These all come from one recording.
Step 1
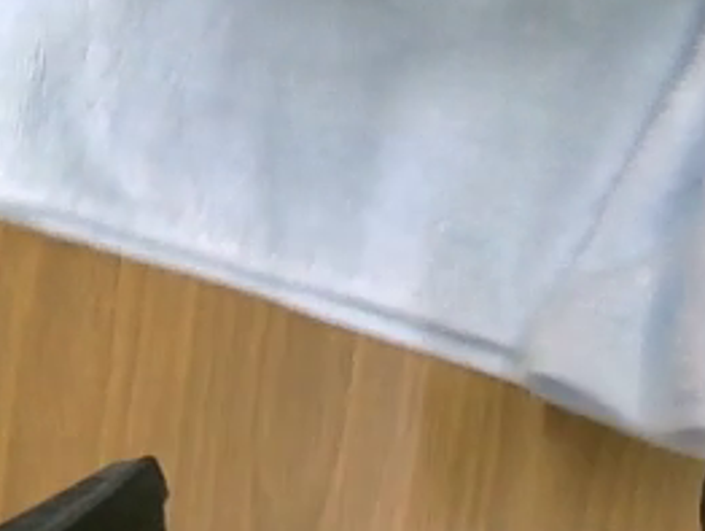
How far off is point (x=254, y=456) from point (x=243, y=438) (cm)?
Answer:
0.6 cm
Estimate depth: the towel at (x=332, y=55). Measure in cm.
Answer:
27.8 cm
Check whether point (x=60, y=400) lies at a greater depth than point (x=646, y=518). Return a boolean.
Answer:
true
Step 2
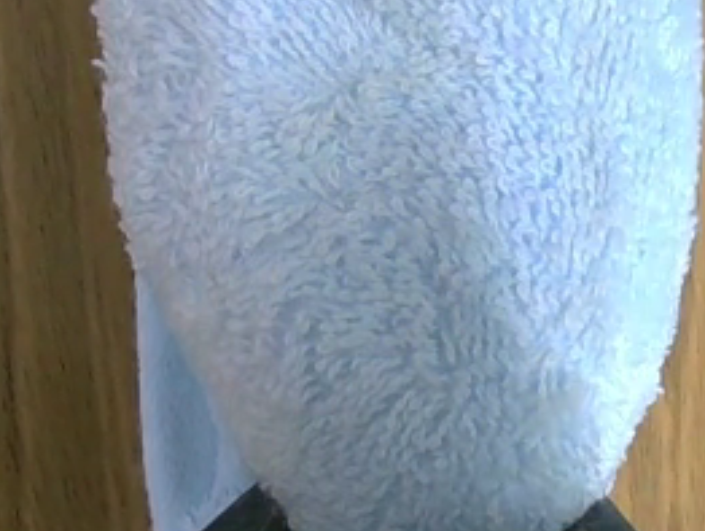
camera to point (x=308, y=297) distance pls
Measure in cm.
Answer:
10.8 cm
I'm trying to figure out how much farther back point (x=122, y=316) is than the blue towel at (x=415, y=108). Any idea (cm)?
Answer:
4.9 cm
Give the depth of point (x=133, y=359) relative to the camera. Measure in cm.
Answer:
15.4 cm
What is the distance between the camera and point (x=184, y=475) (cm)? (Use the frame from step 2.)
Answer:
13.4 cm
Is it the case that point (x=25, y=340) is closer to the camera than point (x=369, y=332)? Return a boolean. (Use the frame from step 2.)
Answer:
false
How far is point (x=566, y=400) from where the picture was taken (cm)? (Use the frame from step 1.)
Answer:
23.0 cm
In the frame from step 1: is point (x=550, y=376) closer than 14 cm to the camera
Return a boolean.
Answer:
false
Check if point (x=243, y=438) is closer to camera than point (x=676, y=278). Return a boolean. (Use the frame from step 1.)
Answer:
false
